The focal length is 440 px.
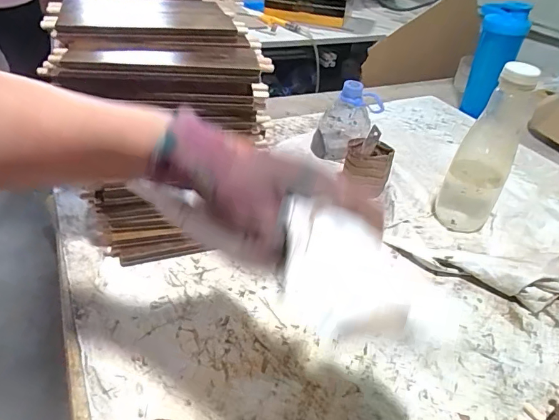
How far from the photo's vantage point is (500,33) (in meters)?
0.849

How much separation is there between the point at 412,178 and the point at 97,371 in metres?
0.538

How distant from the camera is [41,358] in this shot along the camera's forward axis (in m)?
1.403

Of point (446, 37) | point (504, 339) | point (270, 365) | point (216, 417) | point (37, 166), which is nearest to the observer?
point (37, 166)

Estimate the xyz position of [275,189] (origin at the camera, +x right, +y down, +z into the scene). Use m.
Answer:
(-0.002, -0.012, 0.255)

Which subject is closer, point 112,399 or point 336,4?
point 112,399

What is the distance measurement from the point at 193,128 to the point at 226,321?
0.251 m

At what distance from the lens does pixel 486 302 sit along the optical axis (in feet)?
1.684

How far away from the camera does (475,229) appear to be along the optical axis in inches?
24.51

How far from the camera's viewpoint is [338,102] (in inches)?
29.79

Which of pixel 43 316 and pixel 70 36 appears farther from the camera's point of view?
pixel 43 316

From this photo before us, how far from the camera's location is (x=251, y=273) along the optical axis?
1.717ft

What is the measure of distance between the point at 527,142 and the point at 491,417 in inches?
25.95

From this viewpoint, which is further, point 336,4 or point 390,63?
point 336,4

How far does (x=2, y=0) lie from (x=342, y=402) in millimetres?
2420

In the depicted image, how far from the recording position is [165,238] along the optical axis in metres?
0.524

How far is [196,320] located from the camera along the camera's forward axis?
0.462 m

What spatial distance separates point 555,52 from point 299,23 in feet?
2.795

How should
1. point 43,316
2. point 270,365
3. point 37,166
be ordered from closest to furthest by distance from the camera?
1. point 37,166
2. point 270,365
3. point 43,316

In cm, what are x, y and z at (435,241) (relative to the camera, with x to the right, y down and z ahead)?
(21.4, 4.3, 60.4)

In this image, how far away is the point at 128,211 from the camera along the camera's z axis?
0.500m

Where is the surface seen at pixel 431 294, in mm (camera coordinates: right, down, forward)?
(176, 98, 511)

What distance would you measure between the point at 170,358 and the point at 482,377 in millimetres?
307
